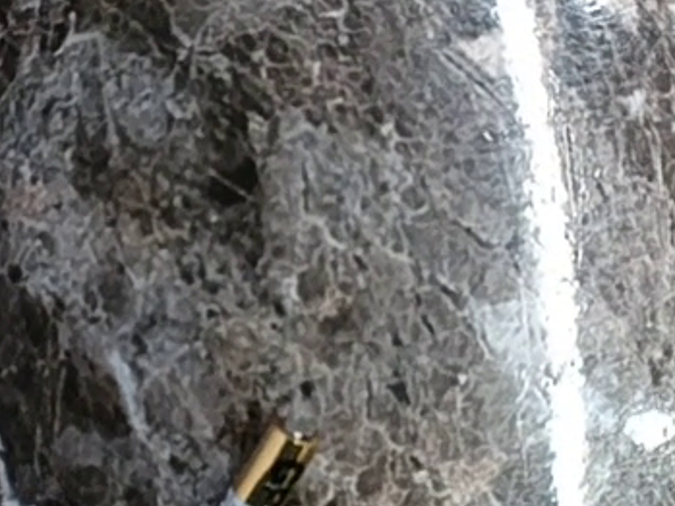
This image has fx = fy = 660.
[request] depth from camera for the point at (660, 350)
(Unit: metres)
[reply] about 0.127 metres
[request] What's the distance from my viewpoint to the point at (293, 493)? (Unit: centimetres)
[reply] about 12.2 centimetres
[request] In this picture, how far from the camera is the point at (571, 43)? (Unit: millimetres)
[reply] about 121 millimetres
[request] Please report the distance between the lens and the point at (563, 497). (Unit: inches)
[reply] about 5.0 inches
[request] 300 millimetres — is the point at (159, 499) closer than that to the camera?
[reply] yep
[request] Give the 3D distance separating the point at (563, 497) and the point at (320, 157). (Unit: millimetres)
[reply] about 85 millimetres
